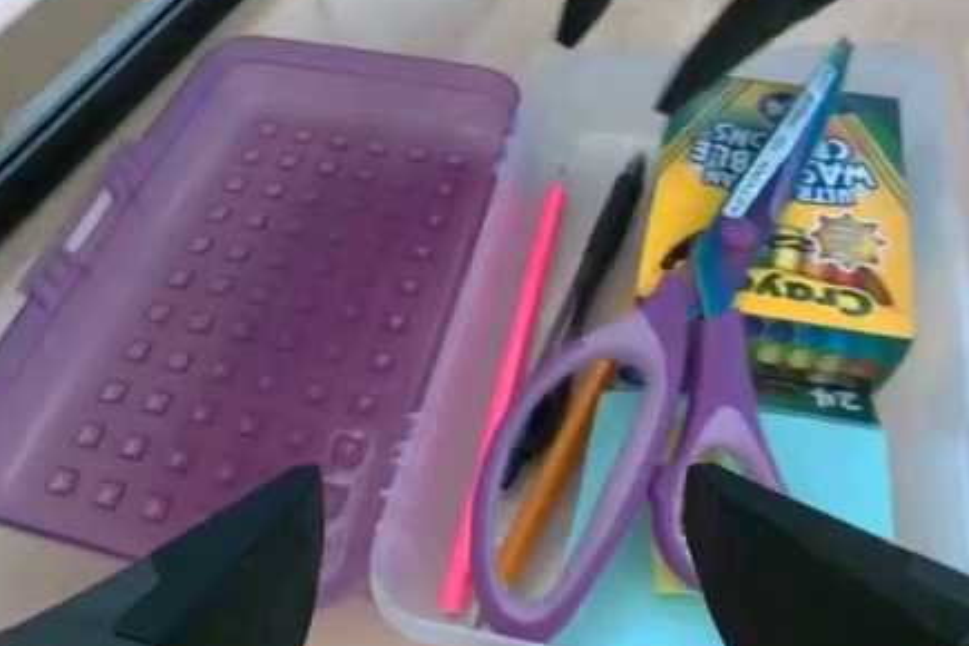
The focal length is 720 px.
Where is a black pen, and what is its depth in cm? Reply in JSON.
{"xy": [622, 201], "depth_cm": 25.2}
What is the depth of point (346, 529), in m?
0.213
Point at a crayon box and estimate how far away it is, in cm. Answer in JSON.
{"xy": [825, 297], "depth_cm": 18.9}
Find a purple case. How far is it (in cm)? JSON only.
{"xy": [210, 357], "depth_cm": 25.6}
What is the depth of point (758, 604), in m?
0.087
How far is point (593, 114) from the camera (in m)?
0.301
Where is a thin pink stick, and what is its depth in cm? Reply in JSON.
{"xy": [553, 219], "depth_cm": 26.0}
